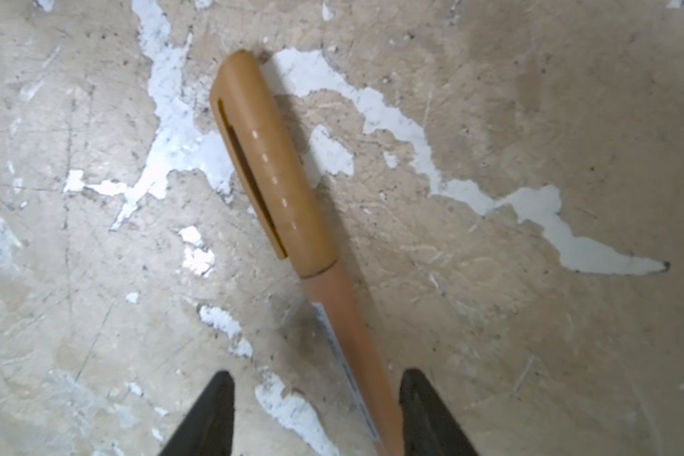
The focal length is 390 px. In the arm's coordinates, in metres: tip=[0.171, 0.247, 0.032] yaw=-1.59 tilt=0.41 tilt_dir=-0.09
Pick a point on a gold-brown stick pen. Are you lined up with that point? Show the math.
Gold-brown stick pen: at (357, 339)
Going straight down, the gripper lands at: (313, 345)
Gap right in the picture ≈ 0.011 m
Gap up in the picture ≈ 0.007 m
Picture right, in the arm's axes = (cos(yaw), sin(yaw)) = (cos(-1.59), sin(-1.59)) = (-0.019, -1.000)
Picture up, in the arm's axes = (-sin(yaw), cos(yaw)) = (1.000, -0.019)
Move = gap right × picture right + gap up × picture up = 0.011 × (-0.019, -1.000) + 0.007 × (1.000, -0.019) = (0.007, -0.011) m
Goal = tip + move = (0.171, 0.247) + (0.007, -0.011) = (0.178, 0.236) m
Length of the move = √(0.007² + (-0.011)²) = 0.013 m
Lined up (within 0.02 m)? 0.013 < 0.02, so yes
